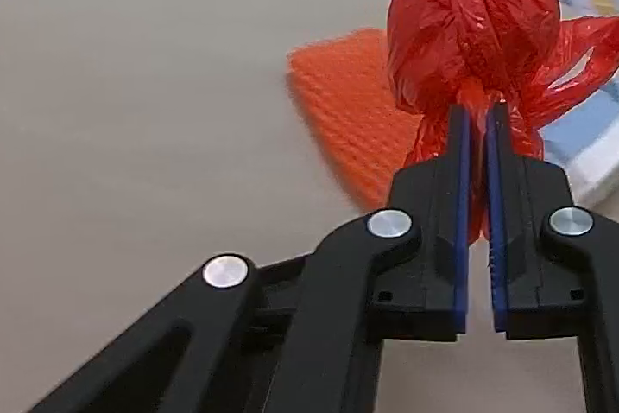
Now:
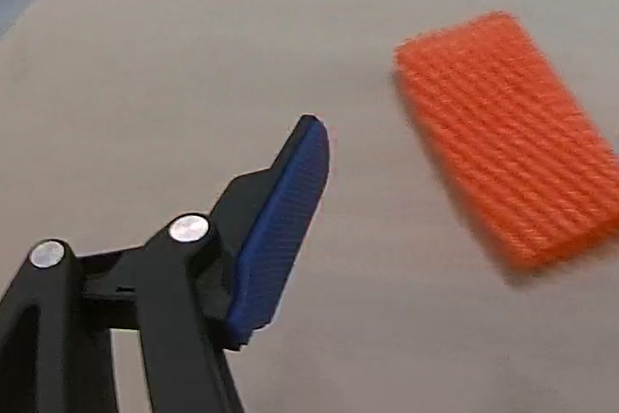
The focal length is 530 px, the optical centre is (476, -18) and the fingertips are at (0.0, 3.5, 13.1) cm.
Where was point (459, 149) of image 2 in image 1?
[337, 132]
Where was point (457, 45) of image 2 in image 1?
[340, 53]
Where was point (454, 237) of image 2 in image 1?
[336, 205]
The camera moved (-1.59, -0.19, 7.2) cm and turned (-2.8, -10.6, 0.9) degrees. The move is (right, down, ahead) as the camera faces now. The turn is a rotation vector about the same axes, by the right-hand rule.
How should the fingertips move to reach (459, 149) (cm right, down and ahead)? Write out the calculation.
Same point in image 1: (337, 132)
Lens distortion: small
With the camera's turn undone = (337, 132) rotated by (2.8, 10.6, -0.9) degrees = (441, 102)
Shift in y = 102 − 149 = -47 px
Pixels from centre = 102 − (-18) = 120 px
Depth = (focal length × move down − pixels from centre × move ahead) / shift = (530 × (-0.19) − 120 × 7.2) / (-47) = (-100.7 − 864) / (-47) = -964.7 / (-47) = 20.5 cm
Right of the camera ≈ -0.7 cm
Down from the camera ≈ 6.7 cm
From the fingertips = (right, down, depth) − fingertips = (-0.7, 6.7, 20.5) − (0.0, 3.5, 13.1) = (-0.7, 3.2, 7.4) cm
Between the fingers? no
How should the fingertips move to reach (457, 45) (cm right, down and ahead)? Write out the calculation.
Same point in image 1: (340, 53)
Lens distortion: too large to triangulate
Estimated depth ≈ 26.2 cm
Right of the camera = (x − centre x) × depth / focal length = (457 − 476) × 26.2 / 530 = -0.9 cm
Down from the camera = (y − centre y) × depth / focal length = (45 − (-18)) × 26.2 / 530 = 3.1 cm
From the fingertips = (right, down, depth) − fingertips = (-0.9, 3.1, 26.2) − (0.0, 3.5, 13.1) = (-0.9, -0.4, 13.1) cm
Between the fingers? no
